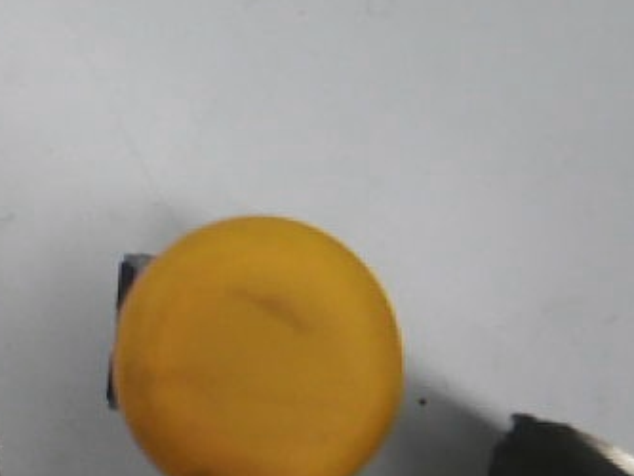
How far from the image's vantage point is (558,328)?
0.211m

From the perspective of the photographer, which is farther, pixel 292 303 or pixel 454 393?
pixel 454 393

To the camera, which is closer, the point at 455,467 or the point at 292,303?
the point at 292,303

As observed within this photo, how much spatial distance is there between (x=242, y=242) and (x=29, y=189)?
0.082 metres

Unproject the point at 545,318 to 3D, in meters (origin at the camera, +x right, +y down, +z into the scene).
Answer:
(0.050, 0.018, 0.210)

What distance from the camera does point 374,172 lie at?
0.204 m

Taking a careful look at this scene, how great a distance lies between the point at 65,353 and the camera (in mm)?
186

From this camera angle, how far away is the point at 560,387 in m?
0.209

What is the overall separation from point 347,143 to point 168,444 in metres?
0.102

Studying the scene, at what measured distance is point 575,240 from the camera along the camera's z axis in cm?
21.3

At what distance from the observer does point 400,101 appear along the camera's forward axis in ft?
0.679

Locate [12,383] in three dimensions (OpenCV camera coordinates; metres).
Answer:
(-0.061, 0.029, 0.183)

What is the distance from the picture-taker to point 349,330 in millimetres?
123

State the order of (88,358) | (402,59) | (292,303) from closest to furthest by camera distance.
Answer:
(292,303), (88,358), (402,59)

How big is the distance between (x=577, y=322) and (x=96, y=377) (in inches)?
4.17

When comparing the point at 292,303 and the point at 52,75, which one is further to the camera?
the point at 52,75

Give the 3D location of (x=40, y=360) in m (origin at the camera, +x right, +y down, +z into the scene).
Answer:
(-0.056, 0.025, 0.185)

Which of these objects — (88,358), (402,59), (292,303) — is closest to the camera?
(292,303)

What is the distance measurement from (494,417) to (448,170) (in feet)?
0.180

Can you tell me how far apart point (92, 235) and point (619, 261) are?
0.117 meters

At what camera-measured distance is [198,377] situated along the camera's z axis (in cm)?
11.8

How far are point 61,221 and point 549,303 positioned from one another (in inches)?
4.22

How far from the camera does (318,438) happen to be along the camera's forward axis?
12.1 cm
